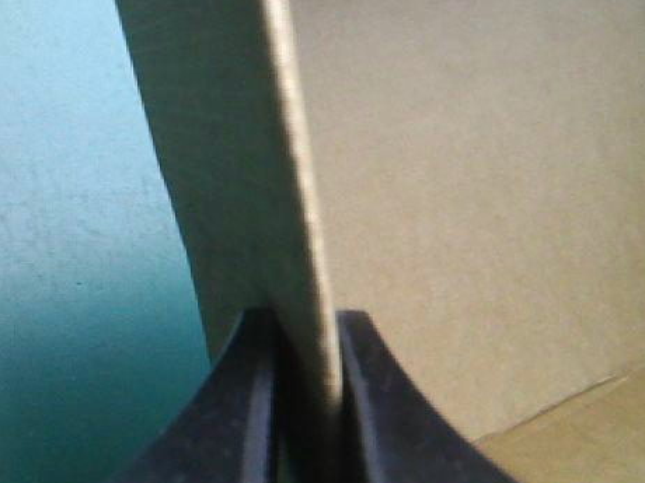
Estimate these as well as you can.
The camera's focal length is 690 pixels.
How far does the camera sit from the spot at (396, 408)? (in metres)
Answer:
Close to 0.087 m.
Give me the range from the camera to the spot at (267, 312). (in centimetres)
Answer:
The depth is 11.5 cm.
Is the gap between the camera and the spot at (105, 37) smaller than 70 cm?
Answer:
yes
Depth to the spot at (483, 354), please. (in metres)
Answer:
Roughly 0.219 m from the viewpoint.
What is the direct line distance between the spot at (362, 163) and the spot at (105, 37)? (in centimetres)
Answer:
That's roughly 25.0 cm.
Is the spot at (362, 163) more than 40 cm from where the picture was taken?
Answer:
no
